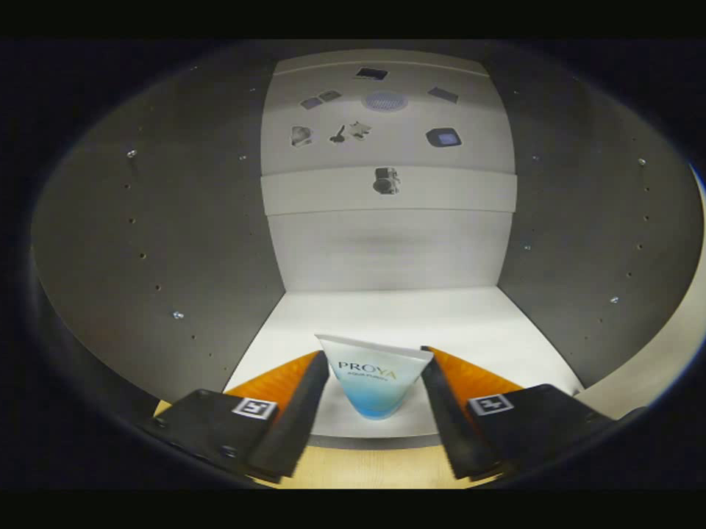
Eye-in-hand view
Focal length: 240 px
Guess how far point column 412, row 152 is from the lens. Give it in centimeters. 27.4cm
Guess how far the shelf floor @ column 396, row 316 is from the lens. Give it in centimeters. 29.3cm
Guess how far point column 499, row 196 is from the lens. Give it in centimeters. 27.7cm
